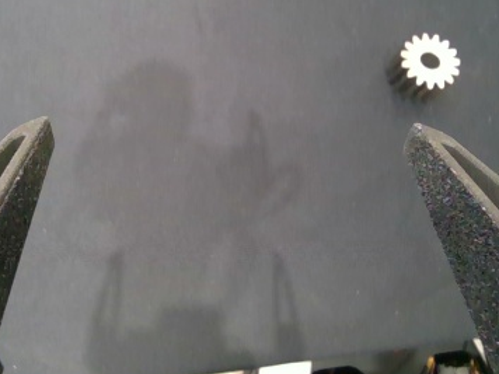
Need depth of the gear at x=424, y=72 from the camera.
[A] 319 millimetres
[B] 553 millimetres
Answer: A
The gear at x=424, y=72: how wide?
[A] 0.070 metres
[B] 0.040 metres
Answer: B
